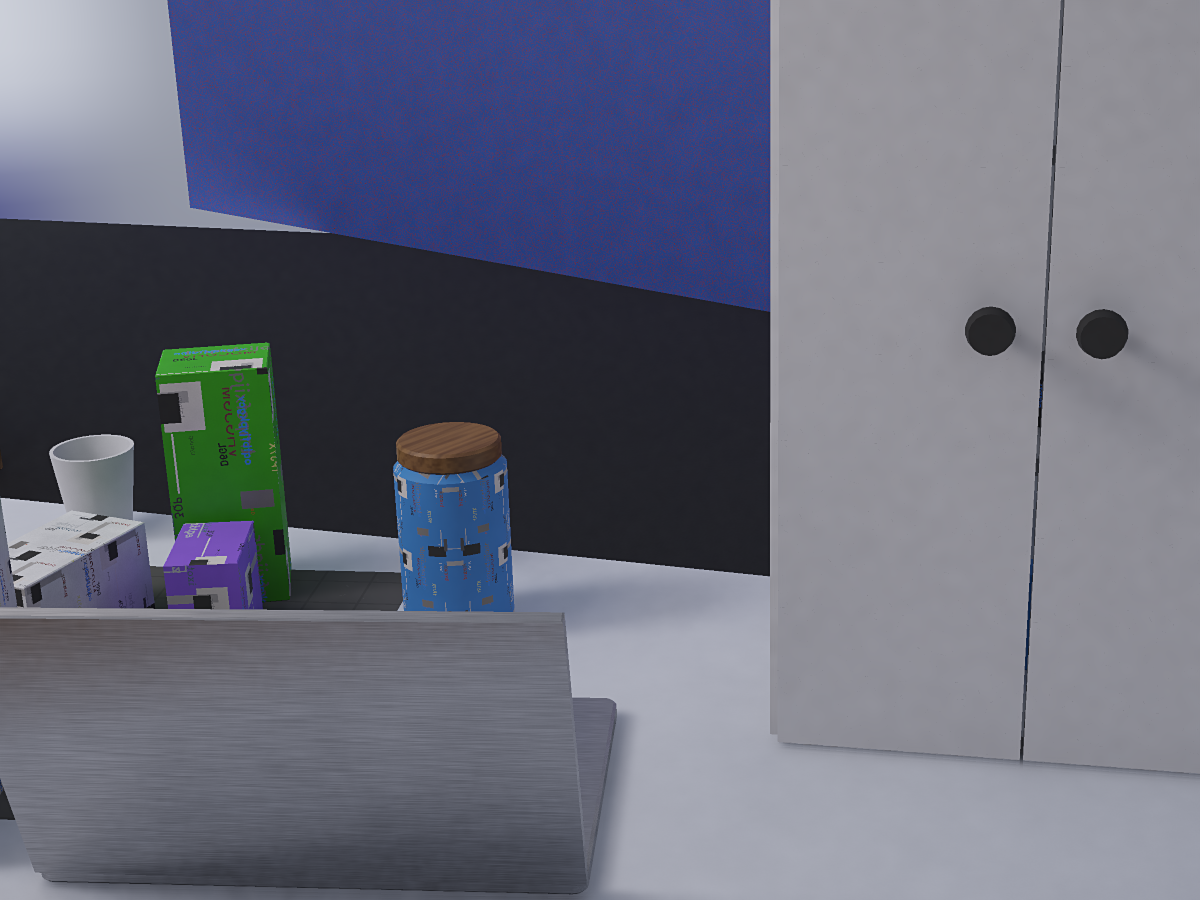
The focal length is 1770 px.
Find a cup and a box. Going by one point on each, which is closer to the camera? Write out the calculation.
Cup: at (96, 474), depth ≈ 144.2 cm
Box: at (226, 448), depth ≈ 130.8 cm
Comparison: 130.8 < 144.2
Answer: box
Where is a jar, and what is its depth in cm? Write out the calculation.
Location: (453, 519)
Edge pixels: (397, 521), (509, 515)
Apparent size = √((509 − 397)² + (521 − 515)²) = 112 px
True size ≈ 8.0 cm
Distance = focal length × true size ÷ apparent size = 1770 × 8.0 ÷ 112 = 126.4 cm
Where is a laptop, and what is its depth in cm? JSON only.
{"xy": [301, 748], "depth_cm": 91.7}
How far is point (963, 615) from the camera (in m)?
1.063
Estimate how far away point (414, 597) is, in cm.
126.8
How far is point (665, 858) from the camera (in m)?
1.002
